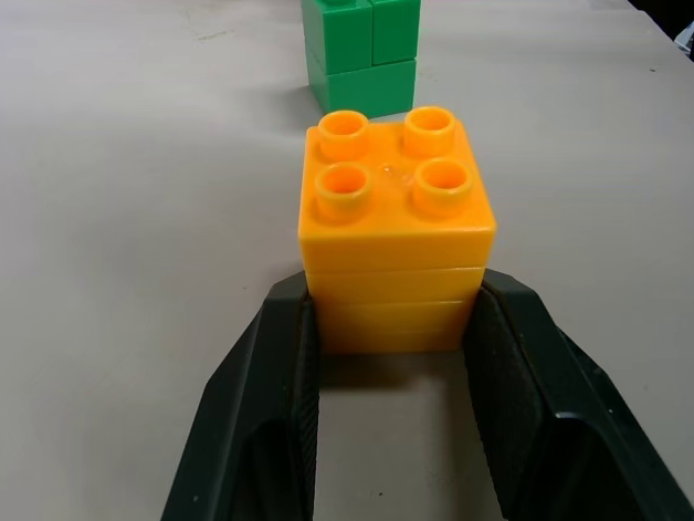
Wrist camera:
Input: what is distance of the spot at pixel column 334, row 248 to the camera
Output: 75 mm
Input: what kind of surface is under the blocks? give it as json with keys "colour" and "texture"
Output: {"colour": "light grey", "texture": "smooth with a few small specks and marks"}
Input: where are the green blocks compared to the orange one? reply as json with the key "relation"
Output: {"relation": "behind the orange block"}
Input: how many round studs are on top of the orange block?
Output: four studs
